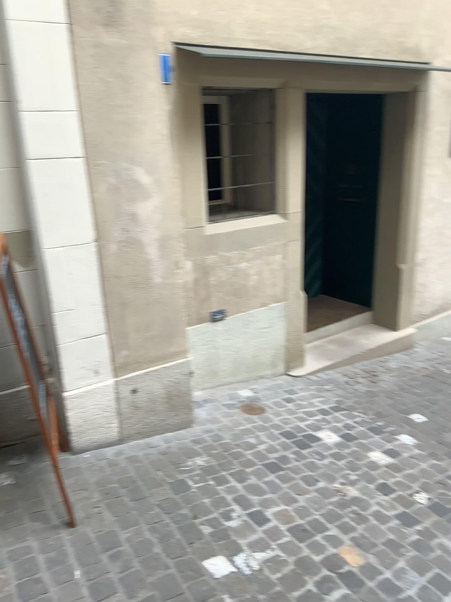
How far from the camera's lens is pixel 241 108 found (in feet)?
12.8

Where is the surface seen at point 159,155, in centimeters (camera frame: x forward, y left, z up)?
(253, 33, 70)

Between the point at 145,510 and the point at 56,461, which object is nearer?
the point at 145,510

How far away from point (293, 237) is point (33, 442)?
7.20 ft

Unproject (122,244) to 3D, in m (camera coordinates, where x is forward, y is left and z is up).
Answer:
(2.52, 0.52, 0.25)

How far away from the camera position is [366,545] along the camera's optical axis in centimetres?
216

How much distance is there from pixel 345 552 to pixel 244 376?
1708mm

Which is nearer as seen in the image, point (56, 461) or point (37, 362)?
point (37, 362)

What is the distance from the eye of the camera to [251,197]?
12.6ft

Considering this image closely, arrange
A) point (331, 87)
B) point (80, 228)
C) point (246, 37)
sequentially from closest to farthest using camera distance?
point (80, 228) → point (246, 37) → point (331, 87)

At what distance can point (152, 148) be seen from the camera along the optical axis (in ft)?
8.20

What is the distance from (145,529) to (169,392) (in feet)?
2.72

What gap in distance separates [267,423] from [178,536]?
1155 mm

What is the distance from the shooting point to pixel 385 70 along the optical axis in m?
3.66

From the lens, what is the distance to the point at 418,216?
450 centimetres

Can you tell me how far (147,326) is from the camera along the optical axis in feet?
8.82

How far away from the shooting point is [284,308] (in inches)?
148

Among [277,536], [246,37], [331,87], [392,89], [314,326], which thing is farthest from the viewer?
[314,326]

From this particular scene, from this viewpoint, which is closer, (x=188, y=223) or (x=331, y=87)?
(x=188, y=223)

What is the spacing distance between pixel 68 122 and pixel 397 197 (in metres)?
3.22

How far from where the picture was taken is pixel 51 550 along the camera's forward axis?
1971 millimetres

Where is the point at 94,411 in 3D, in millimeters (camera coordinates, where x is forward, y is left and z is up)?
(2621, 685, -614)

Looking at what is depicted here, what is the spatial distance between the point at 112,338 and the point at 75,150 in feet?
3.11
